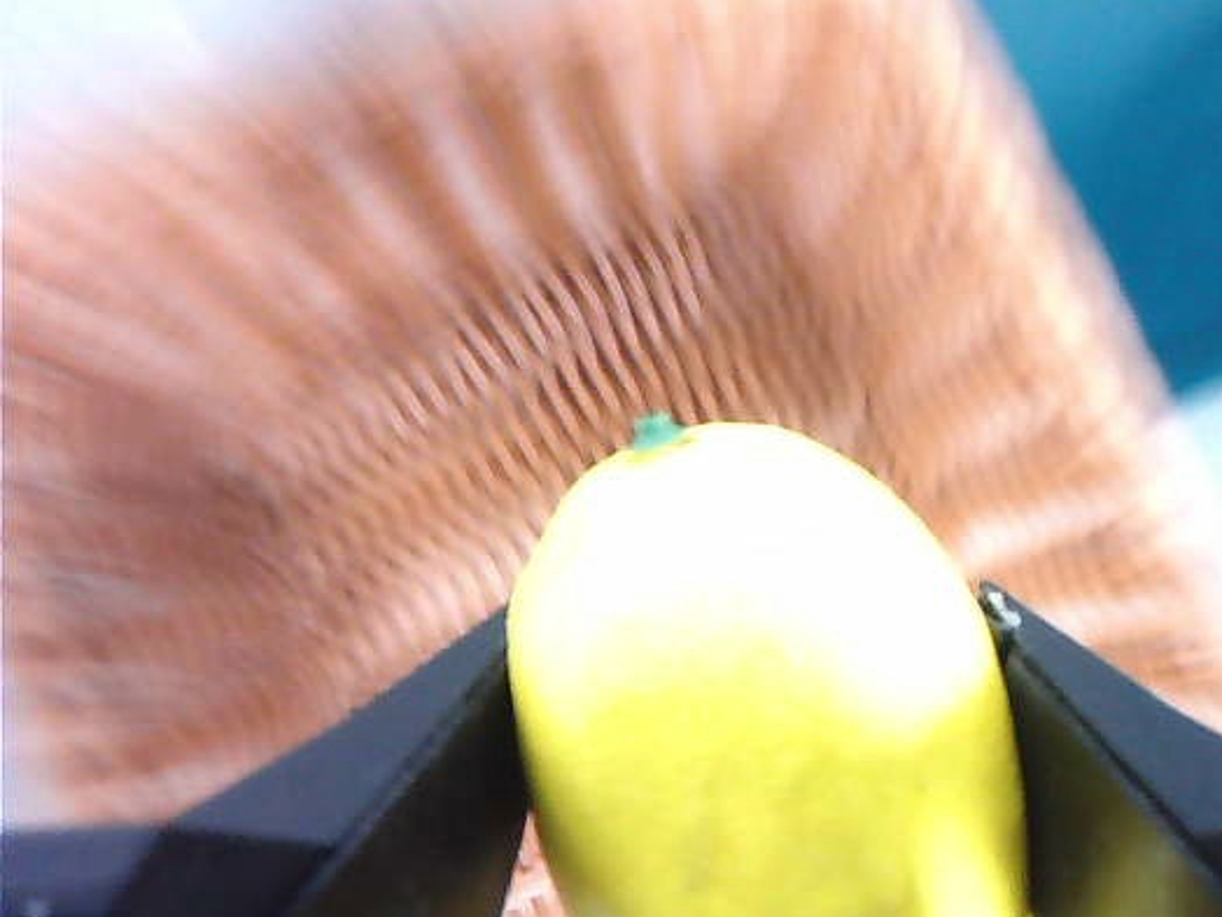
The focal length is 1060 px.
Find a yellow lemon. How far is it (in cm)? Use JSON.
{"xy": [759, 691], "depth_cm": 9.2}
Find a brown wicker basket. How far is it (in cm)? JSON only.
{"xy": [339, 302], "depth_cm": 22.9}
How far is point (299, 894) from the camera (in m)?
0.074
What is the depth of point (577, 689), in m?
0.096
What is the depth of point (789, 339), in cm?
24.5
